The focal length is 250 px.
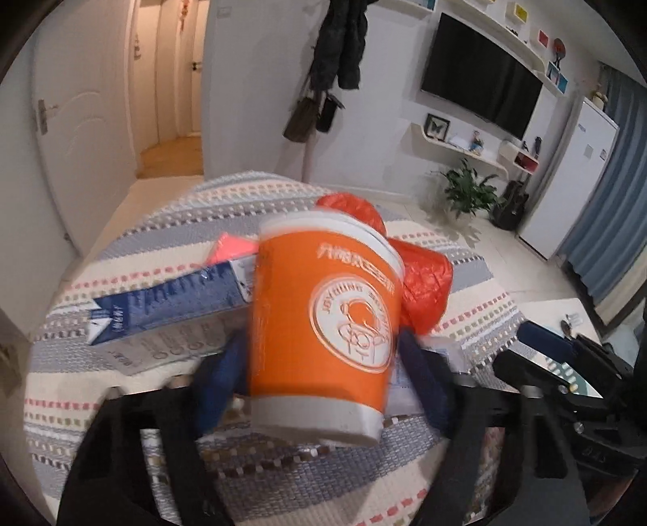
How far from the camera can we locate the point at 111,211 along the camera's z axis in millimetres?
1284

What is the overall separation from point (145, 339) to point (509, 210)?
2.646 meters

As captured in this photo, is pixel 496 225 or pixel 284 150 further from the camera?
pixel 496 225

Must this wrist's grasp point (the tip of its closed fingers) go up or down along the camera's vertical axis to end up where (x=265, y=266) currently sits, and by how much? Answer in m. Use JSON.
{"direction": "up", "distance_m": 0.036}

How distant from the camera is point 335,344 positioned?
0.087 metres

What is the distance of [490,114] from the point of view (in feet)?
4.092

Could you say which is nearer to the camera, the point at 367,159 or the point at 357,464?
the point at 357,464

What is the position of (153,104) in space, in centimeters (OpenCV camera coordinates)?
(-189.0, -182.6, 183.3)

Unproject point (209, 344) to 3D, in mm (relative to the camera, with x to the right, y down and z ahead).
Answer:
(-79, 53, 155)

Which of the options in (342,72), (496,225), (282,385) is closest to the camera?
(282,385)

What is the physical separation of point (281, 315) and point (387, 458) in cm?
14.1

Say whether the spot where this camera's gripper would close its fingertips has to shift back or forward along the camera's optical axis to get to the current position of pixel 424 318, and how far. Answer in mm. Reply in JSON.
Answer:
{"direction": "forward", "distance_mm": 43}

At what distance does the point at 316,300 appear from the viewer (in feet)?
0.308

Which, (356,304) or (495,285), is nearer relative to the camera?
(356,304)

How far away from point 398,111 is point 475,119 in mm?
646

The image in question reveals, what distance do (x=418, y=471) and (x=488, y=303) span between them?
0.218 meters

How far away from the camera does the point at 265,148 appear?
1.471 metres

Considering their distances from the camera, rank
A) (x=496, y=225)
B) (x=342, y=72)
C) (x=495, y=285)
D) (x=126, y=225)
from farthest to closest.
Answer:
(x=496, y=225)
(x=126, y=225)
(x=342, y=72)
(x=495, y=285)

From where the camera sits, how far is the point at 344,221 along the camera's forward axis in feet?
0.371

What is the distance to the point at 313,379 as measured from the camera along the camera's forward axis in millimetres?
80

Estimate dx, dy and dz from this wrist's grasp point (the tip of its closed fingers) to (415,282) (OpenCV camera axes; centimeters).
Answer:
(6.9, -2.4, 4.7)

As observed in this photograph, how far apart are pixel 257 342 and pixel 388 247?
7.9cm

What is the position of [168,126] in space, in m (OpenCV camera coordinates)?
(-1.827, -1.677, 2.180)

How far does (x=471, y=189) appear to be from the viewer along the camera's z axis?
1.460 metres

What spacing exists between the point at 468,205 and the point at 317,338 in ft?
6.045

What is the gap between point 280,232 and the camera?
0.110 meters

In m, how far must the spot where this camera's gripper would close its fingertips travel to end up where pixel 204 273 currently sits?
0.084
